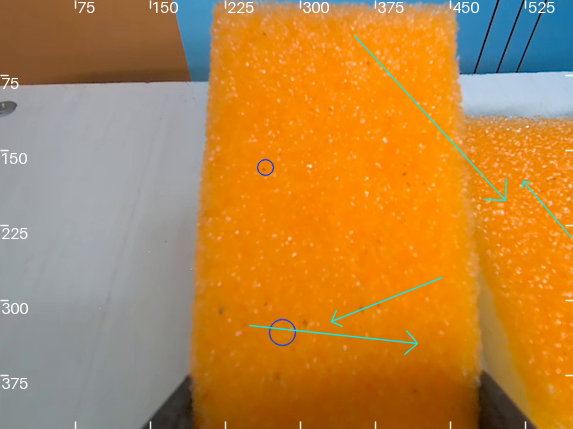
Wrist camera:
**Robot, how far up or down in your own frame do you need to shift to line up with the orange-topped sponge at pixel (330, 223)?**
That's 1.5 inches up, gripper frame.

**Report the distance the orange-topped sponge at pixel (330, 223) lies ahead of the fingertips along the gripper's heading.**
Around 0.6 inches forward.

